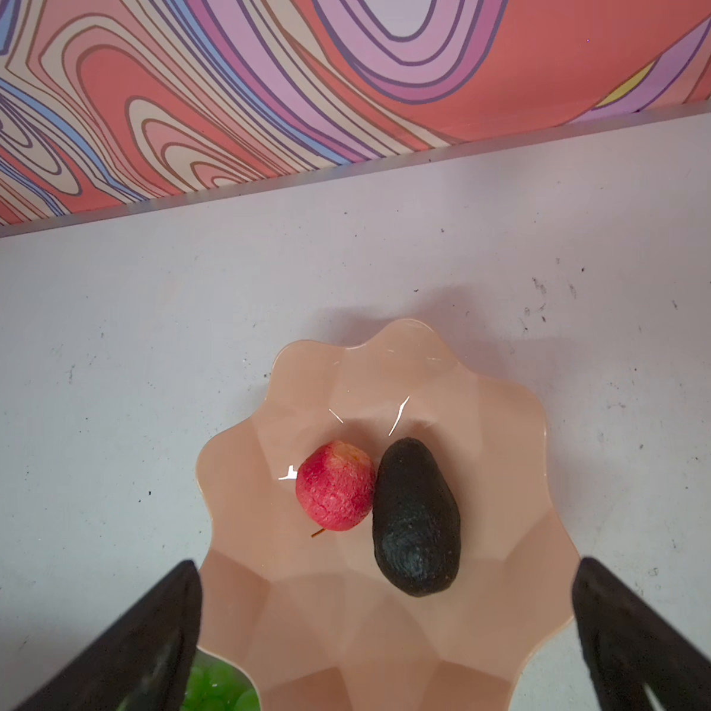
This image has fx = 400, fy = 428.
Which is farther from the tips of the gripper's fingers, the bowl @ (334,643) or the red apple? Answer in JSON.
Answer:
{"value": "bowl"}
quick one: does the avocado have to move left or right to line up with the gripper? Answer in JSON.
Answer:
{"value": "left"}
